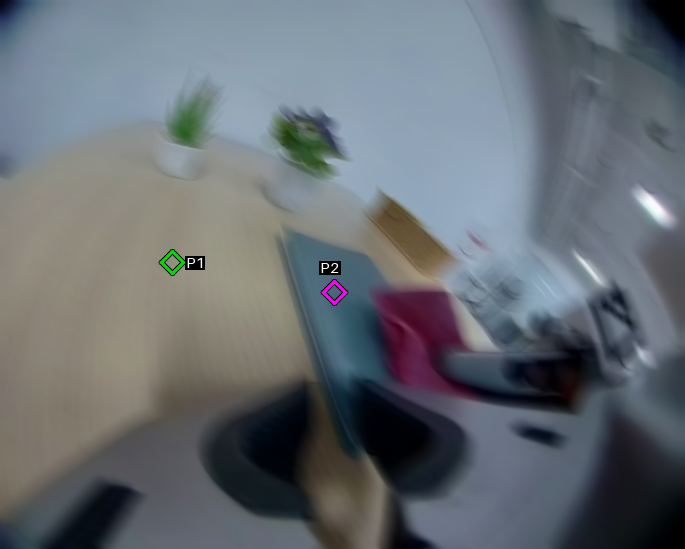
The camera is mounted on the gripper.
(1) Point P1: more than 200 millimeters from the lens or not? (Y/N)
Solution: N
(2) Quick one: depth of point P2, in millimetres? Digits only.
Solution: 180
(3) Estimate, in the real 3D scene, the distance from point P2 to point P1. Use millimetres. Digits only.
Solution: 143
